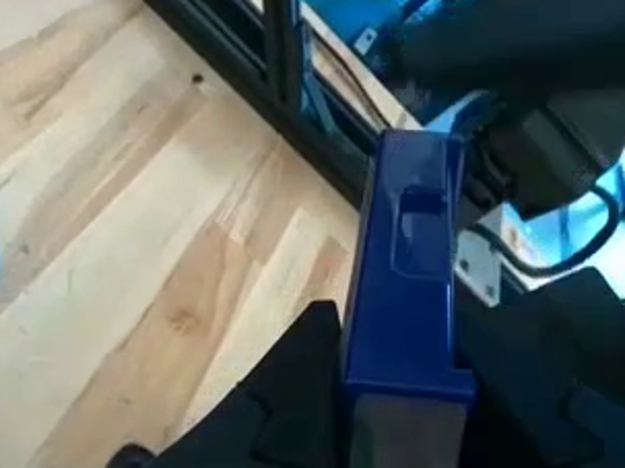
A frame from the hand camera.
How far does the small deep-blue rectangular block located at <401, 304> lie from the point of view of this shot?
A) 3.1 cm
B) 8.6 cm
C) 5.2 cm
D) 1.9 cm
B)
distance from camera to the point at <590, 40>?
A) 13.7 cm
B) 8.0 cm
B)
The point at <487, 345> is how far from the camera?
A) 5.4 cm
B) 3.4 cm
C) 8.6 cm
C)
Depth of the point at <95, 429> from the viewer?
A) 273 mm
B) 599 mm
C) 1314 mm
A)
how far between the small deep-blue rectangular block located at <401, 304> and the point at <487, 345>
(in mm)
12 mm
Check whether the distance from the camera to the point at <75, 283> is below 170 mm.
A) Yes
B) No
B)
